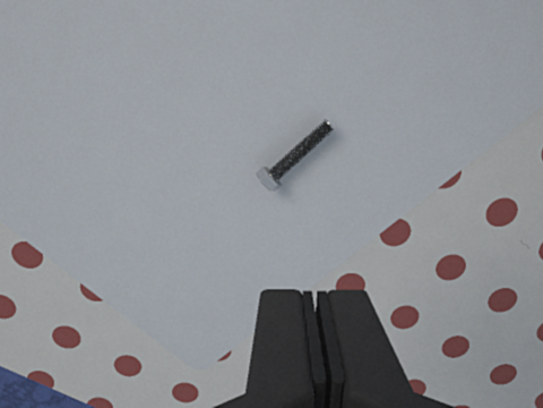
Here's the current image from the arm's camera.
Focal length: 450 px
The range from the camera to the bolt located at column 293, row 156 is 8.9 inches.
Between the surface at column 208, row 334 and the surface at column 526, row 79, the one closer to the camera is the surface at column 526, row 79.
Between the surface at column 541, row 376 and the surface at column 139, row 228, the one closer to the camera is the surface at column 139, row 228.
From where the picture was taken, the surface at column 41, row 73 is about 8.6 inches away.
